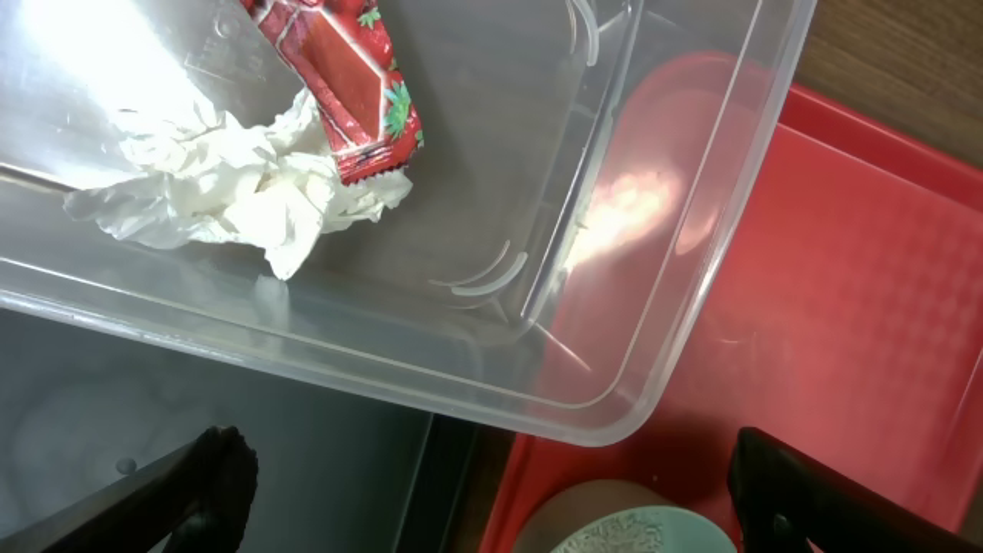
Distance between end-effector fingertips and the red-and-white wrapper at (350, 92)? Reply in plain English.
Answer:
The red-and-white wrapper at (350, 92) is located 13 cm from the end effector's fingertips.
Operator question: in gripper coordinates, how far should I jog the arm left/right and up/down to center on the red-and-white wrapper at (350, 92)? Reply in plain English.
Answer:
To center the red-and-white wrapper at (350, 92) on the tool axis, the gripper moves 5 cm left and 5 cm up.
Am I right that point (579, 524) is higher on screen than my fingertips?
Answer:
No.
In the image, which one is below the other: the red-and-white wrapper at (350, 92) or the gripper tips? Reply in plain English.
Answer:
In the image, the gripper tips are below the red-and-white wrapper at (350, 92).
